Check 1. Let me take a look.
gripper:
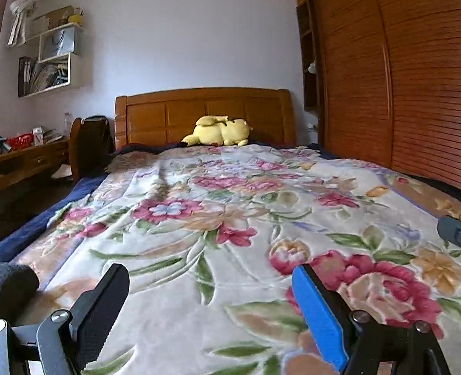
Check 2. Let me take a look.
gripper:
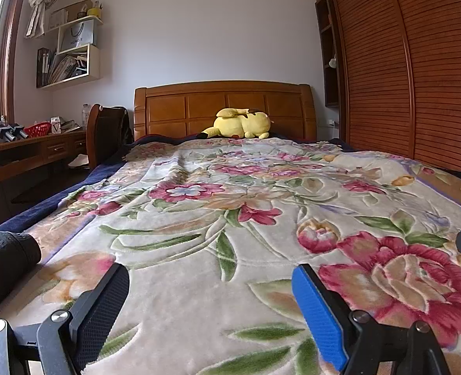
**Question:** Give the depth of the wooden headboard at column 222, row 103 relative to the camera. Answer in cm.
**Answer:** 177.9 centimetres

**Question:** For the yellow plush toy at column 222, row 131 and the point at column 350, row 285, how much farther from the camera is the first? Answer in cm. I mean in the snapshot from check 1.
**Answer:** 125.9 centimetres

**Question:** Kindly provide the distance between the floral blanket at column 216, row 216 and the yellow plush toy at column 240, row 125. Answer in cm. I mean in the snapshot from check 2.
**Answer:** 119.5 centimetres

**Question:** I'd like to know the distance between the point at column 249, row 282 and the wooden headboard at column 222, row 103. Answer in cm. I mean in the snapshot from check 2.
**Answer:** 168.1 centimetres

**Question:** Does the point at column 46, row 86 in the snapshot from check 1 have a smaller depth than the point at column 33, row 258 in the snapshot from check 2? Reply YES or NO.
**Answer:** NO

